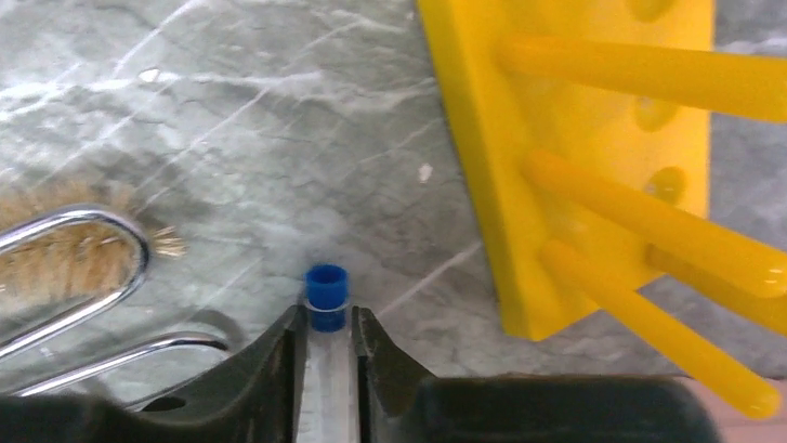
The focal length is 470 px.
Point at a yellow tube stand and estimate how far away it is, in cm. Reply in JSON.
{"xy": [559, 103], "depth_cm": 12.8}
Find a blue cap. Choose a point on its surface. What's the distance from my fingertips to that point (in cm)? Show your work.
Where the fingertips would meet: at (328, 317), depth ≈ 14.9 cm
Blue cap: at (326, 276), depth ≈ 14.4 cm
Ahead = object depth - fingertip depth = 14.4 - 14.9 = -0.5 cm
Right of the fingertips ≈ 0.0 cm
Down from the fingertips ≈ -1.3 cm
Straight-line distance = sqrt(ahead^2 + right^2 + down^2) = sqrt((-0.5)^2 + 0.0^2 + (-1.3)^2) = 1.4 cm
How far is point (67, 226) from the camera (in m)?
0.107
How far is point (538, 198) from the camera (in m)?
0.140
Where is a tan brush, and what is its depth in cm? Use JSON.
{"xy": [71, 264], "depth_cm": 11.3}
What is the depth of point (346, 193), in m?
0.138
